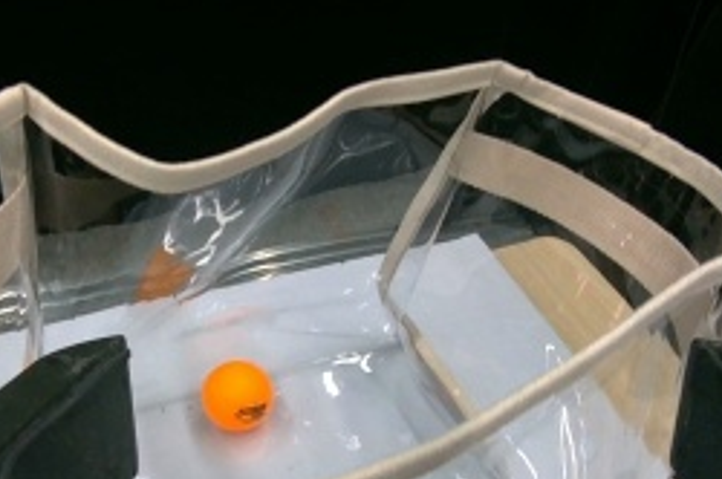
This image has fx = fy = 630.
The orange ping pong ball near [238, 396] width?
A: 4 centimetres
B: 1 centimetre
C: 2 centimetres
A: 4 centimetres
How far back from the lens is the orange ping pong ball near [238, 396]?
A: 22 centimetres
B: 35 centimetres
B: 35 centimetres
